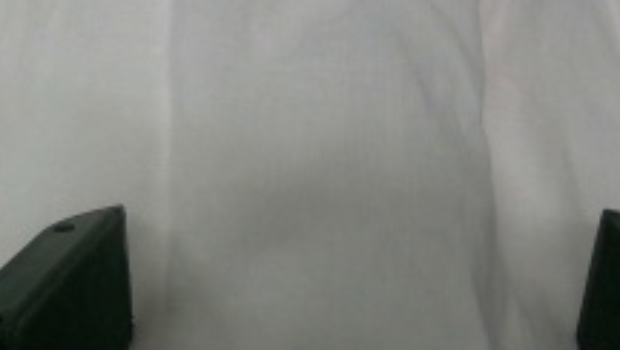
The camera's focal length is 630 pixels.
The depth at the spot at pixel 541,245 is 5 inches.
Measured from the camera, the skirt at 305,93 is 6 inches away.
From where the picture was taken, the spot at pixel 1,30 is about 6 inches away.
The spot at pixel 162,251 sits 5 inches from the camera.
The distance from the camera to the spot at pixel 124,15 is 6 inches.
The estimated depth of the spot at pixel 414,253 from the camera is 5 inches.
The distance separating the skirt at 305,93 and the spot at pixel 162,251 is roughly 2 inches.
